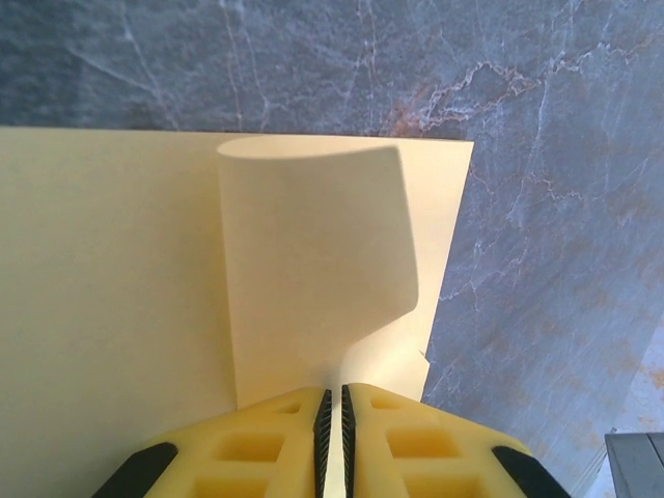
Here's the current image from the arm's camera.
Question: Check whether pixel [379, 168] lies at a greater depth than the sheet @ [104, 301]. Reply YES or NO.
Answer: YES

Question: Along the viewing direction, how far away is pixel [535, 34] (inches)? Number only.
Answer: 4.0

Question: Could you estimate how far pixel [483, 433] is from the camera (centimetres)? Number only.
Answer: 6.7

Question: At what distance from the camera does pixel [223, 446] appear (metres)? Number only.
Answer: 0.067

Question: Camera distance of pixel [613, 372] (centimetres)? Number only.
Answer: 38.7

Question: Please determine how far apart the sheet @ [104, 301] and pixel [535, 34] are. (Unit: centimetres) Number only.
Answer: 11.2

